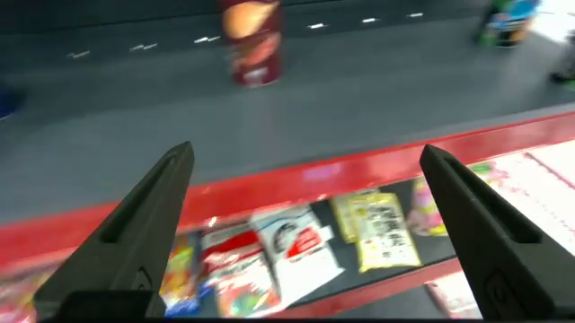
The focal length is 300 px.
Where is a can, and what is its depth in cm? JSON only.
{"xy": [250, 18], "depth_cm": 32.9}
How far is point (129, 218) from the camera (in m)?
0.087
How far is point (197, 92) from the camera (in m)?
0.384
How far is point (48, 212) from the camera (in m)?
0.246
